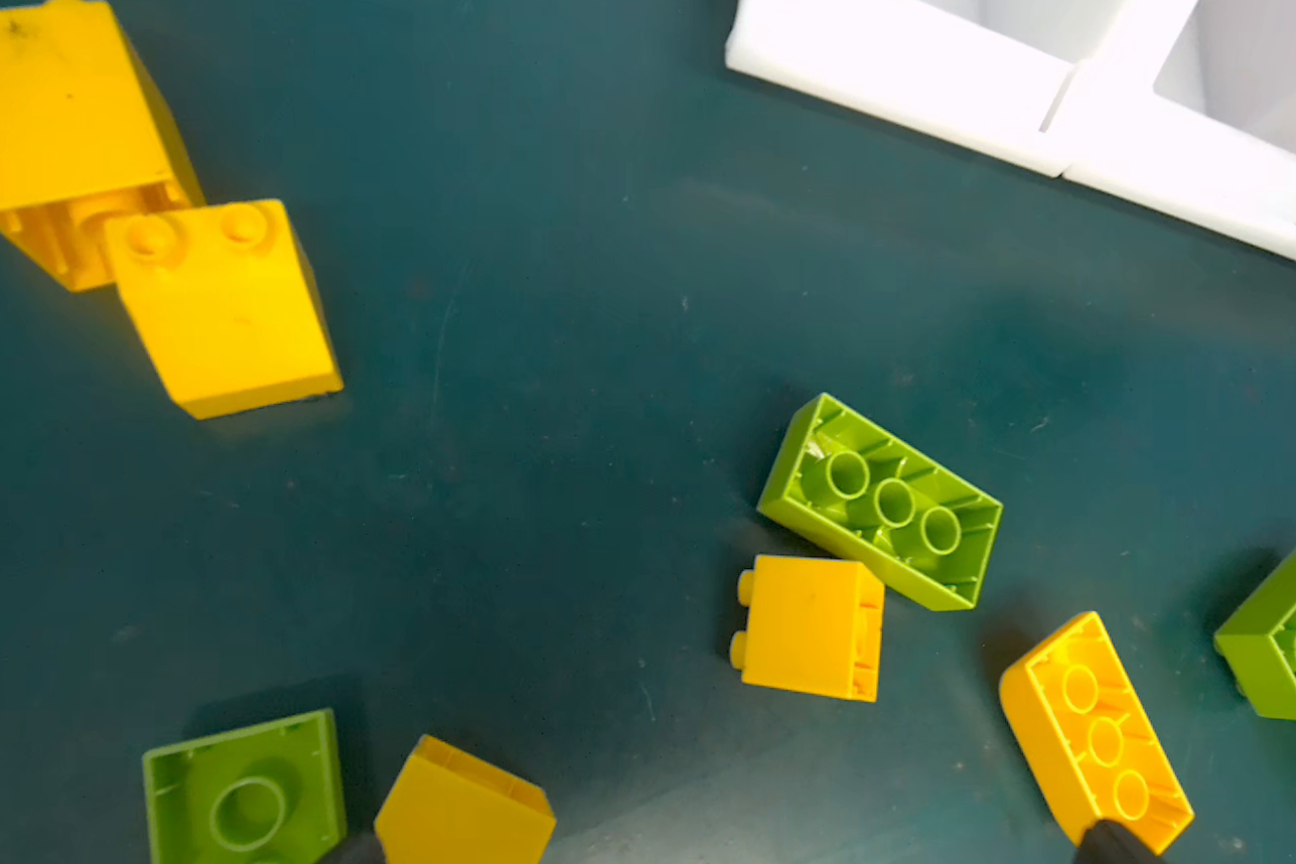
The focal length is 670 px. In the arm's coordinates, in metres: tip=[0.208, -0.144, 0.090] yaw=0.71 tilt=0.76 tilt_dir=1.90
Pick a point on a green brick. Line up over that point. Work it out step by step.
Green brick: at (859, 493)
Spot straight below the gripper: (605, 764)
Offset right in the picture ~ 0.066 m
Offset up in the picture ~ 0.065 m
Picture right, in the arm's axes = (cos(yaw), sin(yaw)) = (cos(0.71), sin(0.71)) = (0.758, 0.652)
Picture up, in the arm's axes = (-sin(yaw), cos(yaw)) = (-0.652, 0.758)
Move = offset right * picture right + offset up * picture up = 0.066 * (0.758, 0.652) + 0.065 * (-0.652, 0.758) = (0.008, 0.092) m
New position = tip + move = (0.208, -0.144) + (0.008, 0.092) = (0.216, -0.052) m
Distance to move = sqrt(0.008**2 + 0.092**2) = 0.092 m
Lined up before moving (within 0.02 m)? 0.092 >= 0.02, so no
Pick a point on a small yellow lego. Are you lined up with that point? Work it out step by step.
Small yellow lego: at (812, 640)
Spot straight below the gripper: (605, 764)
Offset right in the picture ~ 0.046 m
Offset up in the picture ~ 0.028 m
Picture right, in the arm's axes = (cos(yaw), sin(yaw)) = (cos(0.71), sin(0.71)) = (0.758, 0.652)
Picture up, in the arm's axes = (-sin(yaw), cos(yaw)) = (-0.652, 0.758)
Move = offset right * picture right + offset up * picture up = 0.046 * (0.758, 0.652) + 0.028 * (-0.652, 0.758) = (0.017, 0.051) m
New position = tip + move = (0.208, -0.144) + (0.017, 0.051) = (0.225, -0.093) m
Distance to move = sqrt(0.017**2 + 0.051**2) = 0.054 m
Lined up (within 0.02 m)? 0.054 >= 0.02, so no
